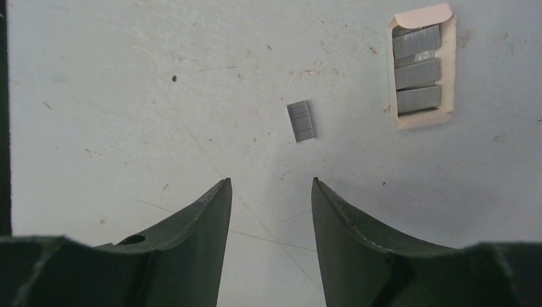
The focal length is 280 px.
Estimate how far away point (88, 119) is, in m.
0.187
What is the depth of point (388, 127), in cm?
18.1
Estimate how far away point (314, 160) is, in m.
0.191
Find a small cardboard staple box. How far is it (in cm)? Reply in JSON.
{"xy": [427, 16], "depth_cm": 14.4}
